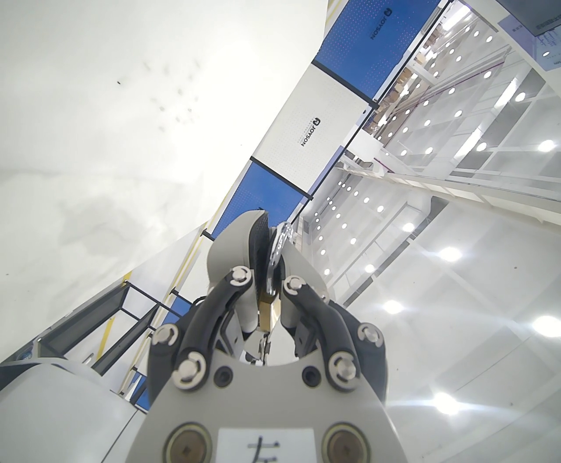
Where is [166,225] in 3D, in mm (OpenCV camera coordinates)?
(-207, -12, 403)

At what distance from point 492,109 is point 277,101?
1151.3 centimetres

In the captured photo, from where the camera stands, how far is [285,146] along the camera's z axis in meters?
2.924

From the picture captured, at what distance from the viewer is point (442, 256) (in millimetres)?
7842

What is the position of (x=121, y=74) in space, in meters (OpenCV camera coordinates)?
(-0.103, -0.107, 0.134)

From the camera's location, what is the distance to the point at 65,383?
326 millimetres

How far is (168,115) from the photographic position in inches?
8.06

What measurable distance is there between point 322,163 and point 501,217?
729.4 centimetres

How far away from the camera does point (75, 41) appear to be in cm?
9.6

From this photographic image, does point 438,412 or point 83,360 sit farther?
point 438,412

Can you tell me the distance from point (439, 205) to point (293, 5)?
11102 millimetres

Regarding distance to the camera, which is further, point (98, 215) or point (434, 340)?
point (434, 340)

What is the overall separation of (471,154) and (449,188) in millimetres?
2287

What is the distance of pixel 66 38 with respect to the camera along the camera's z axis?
92 millimetres

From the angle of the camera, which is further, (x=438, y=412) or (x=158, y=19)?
(x=438, y=412)

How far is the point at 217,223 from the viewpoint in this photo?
3502 millimetres

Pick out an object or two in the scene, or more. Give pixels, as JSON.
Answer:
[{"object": "lock", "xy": [268, 310]}]

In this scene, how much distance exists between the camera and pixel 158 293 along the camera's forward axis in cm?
349.2
